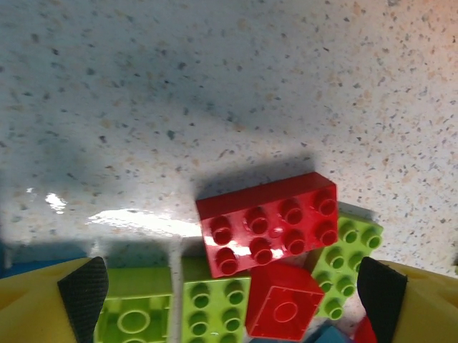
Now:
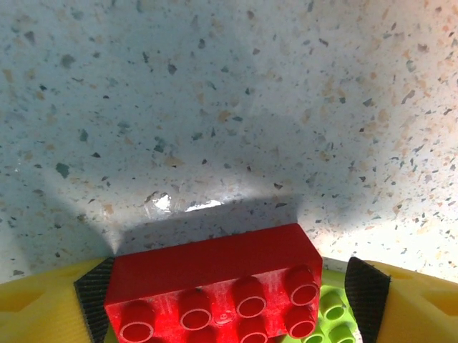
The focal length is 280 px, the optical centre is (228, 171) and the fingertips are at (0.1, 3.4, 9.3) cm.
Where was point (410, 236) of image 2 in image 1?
[398, 184]
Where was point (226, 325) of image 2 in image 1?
[276, 239]
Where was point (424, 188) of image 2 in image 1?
[401, 145]
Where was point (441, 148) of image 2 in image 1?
[408, 116]
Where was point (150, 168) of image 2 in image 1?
[224, 132]
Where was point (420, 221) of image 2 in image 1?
[403, 171]
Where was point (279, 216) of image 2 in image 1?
[305, 167]
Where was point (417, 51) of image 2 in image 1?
[382, 52]
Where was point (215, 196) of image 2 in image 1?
[263, 153]
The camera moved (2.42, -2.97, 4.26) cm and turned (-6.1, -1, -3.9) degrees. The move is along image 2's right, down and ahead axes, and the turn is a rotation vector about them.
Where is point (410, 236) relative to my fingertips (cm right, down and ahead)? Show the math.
Same point in image 1: (398, 184)
Lens distortion: small
Without the rotation = (398, 184) rotated by (6.1, 1, 3.9) degrees = (404, 166)
Parallax in y = 166 - 236 = -70 px
Pixels from centre = 166 - 171 = -5 px
Depth = (focal length * move down - pixels from centre * move ahead) / parallax = (280 * (-2.97) - (-5) * 4.26) / (-70) = (-831.6 - (-21.3)) / (-70) = -810.3 / (-70) = 11.6 cm
Right of the camera = (x - centre x) * depth / focal length = (410 - 228) * 11.6 / 280 = 7.5 cm
Down from the camera = (y - centre y) * depth / focal length = (236 - 171) * 11.6 / 280 = 2.7 cm
From the fingertips = (right, down, depth) - fingertips = (7.5, 2.7, 11.6) - (0.1, 3.4, 9.3) = (7.4, -0.7, 2.3) cm
Would the fingertips close on that exact spot? no
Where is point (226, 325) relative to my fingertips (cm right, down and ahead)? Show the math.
Same point in image 1: (276, 239)
Lens distortion: small
Without the rotation = (276, 239) rotated by (6.1, 1, 3.9) degrees = (276, 211)
Parallax in y = 211 - 325 = -114 px
Pixels from centre = 211 - 171 = 40 px
Depth = (focal length * move down - pixels from centre * move ahead) / parallax = (280 * (-2.97) - 40 * 4.26) / (-114) = (-831.6 - 170.4) / (-114) = -1002 / (-114) = 8.8 cm
Right of the camera = (x - centre x) * depth / focal length = (226 - 228) * 8.8 / 280 = -0.1 cm
Down from the camera = (y - centre y) * depth / focal length = (325 - 171) * 8.8 / 280 = 4.8 cm
From the fingertips = (right, down, depth) - fingertips = (-0.1, 4.8, 8.8) - (0.1, 3.4, 9.3) = (-0.2, 1.4, -0.5) cm
Would the fingertips close on that exact spot? maybe
